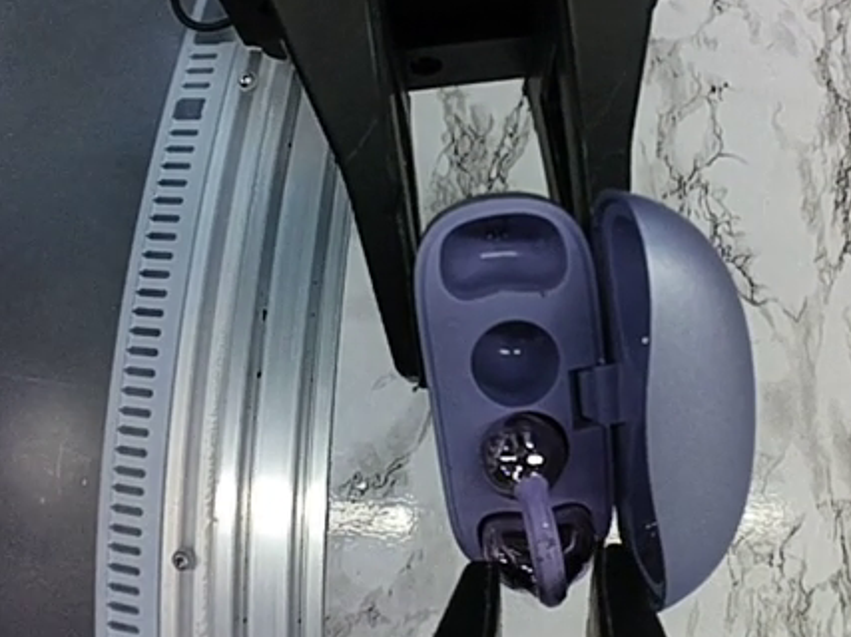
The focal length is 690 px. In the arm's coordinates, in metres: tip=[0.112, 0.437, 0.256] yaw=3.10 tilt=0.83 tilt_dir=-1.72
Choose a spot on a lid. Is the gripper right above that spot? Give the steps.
Lid: at (678, 341)
Where the gripper would land: (521, 590)
Error right in the picture: about 0.016 m
Error up in the picture: about 0.033 m
Picture right, in the arm's axes = (cos(yaw), sin(yaw)) = (cos(3.10), sin(3.10)) = (-0.999, 0.042)
Picture up, in the arm's axes = (-sin(yaw), cos(yaw)) = (-0.042, -0.999)
Move = error right * picture right + error up * picture up = 0.016 * (-0.999, 0.042) + 0.033 * (-0.042, -0.999) = (-0.017, -0.032) m
Target = tip + move = (0.112, 0.437) + (-0.017, -0.032) = (0.095, 0.405) m
Distance to move = sqrt((-0.017)^2 + (-0.032)^2) = 0.036 m
Lined up (within 0.02 m)? 0.036 >= 0.02, so no
